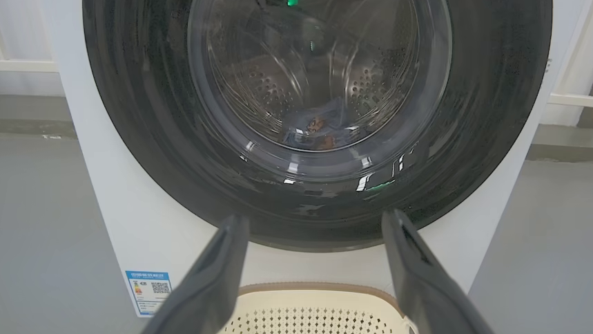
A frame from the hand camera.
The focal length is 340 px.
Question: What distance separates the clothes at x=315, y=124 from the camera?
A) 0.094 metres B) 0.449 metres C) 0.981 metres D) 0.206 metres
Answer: B

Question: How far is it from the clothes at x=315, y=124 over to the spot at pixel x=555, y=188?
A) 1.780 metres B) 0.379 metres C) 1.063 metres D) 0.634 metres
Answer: C

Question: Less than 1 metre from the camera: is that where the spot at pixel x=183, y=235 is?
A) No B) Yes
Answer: B

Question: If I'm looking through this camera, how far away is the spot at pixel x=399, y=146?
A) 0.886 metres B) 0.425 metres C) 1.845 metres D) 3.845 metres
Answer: B

